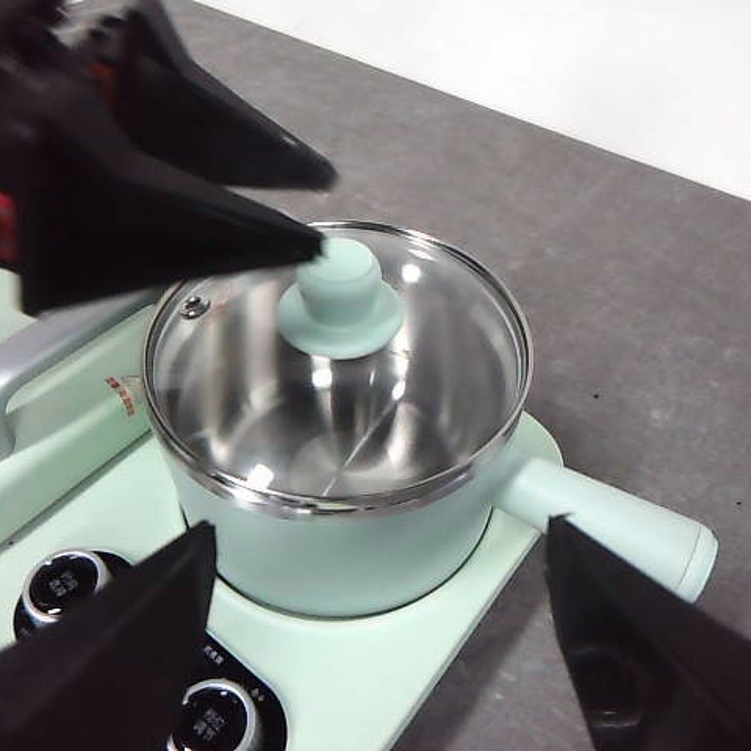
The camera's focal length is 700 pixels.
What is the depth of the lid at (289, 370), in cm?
28.0
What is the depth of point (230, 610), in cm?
30.3
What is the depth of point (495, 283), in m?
0.310
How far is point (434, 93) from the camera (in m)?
0.751
